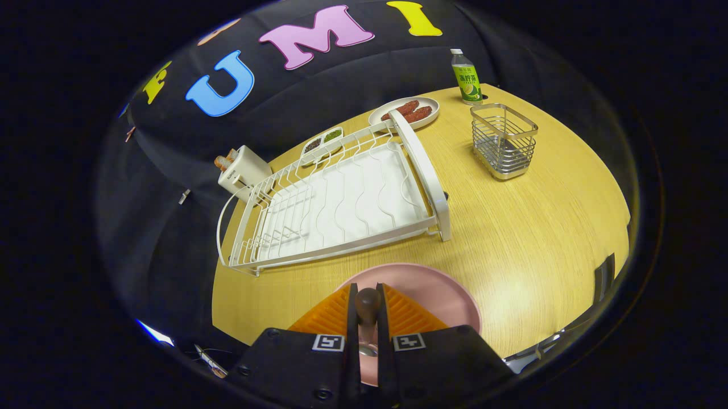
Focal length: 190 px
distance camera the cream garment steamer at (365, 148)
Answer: Not visible
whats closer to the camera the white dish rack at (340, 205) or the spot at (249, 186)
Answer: The white dish rack at (340, 205)
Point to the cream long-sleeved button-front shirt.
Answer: No cream long-sleeved button-front shirt in view
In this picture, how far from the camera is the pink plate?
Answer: 0.182 m
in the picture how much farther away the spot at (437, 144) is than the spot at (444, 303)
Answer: 0.163 m
